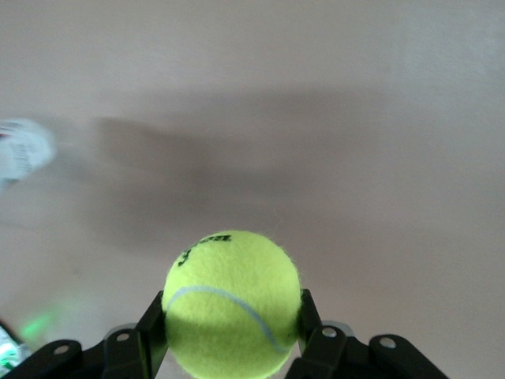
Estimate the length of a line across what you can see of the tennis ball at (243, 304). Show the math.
Physical size ~ 6.2 cm
Edges: (162, 304), (300, 304)
Size in pixels = 300 - 162 = 138 px
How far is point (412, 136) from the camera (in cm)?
34.9
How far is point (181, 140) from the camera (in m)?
0.459
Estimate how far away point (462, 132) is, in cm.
33.0
